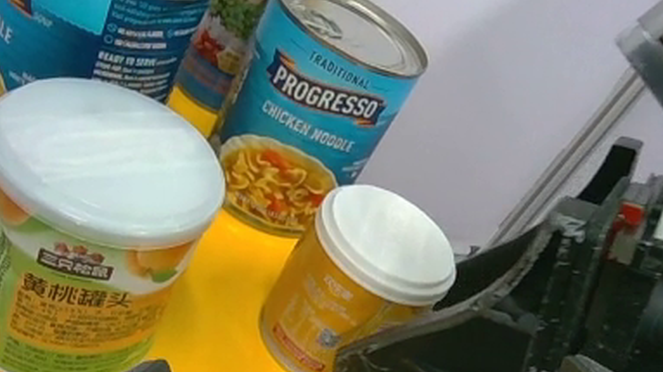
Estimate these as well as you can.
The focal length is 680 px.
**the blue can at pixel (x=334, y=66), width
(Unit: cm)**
7.5

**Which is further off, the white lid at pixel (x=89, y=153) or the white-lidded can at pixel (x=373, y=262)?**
white-lidded can

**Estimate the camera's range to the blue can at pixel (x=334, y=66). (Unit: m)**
0.307

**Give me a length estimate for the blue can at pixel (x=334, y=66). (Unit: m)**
0.134

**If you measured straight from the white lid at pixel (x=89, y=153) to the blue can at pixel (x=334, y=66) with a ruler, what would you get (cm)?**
13.5

